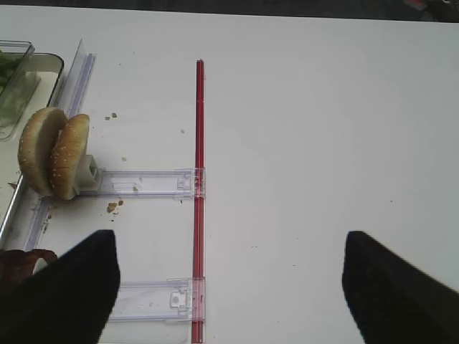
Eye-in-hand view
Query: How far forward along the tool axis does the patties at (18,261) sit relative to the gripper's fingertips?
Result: 5.6 inches.
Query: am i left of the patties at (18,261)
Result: no
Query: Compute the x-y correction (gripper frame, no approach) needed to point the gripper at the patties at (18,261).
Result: Left: 6.9 inches, down: 4.3 inches.
